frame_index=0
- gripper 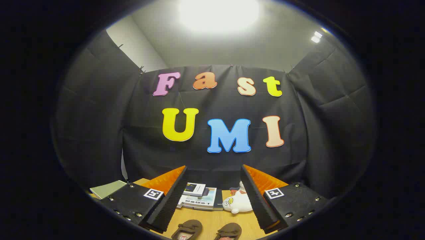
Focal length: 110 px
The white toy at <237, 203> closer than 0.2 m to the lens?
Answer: No
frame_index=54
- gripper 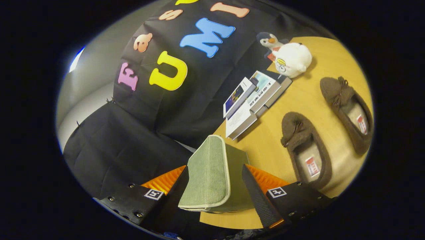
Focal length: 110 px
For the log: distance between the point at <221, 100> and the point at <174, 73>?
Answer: 0.443 m
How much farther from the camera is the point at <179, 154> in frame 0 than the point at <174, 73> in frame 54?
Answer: 0.120 m
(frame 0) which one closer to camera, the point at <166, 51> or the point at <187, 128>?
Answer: The point at <187, 128>
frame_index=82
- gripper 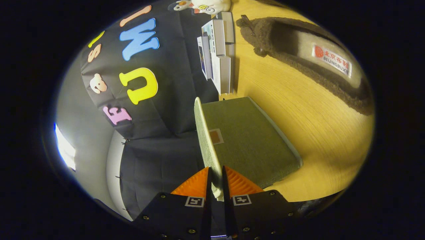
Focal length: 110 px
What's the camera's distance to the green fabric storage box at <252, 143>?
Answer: 0.186 m
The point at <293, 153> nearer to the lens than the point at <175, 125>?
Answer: Yes
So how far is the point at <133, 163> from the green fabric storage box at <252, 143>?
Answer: 1.166 m
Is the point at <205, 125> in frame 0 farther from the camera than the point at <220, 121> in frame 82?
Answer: Yes
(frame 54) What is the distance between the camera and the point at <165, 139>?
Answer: 1.005 m
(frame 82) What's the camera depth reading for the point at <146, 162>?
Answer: 0.824 m
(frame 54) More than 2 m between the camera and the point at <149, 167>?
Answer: No
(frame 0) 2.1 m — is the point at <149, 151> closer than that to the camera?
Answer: Yes
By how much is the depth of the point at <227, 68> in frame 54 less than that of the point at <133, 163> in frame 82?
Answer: 0.128 m
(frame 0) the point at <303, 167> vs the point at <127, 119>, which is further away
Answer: The point at <127, 119>
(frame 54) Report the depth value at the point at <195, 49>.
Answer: 0.582 m
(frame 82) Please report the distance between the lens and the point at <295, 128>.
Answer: 0.167 m
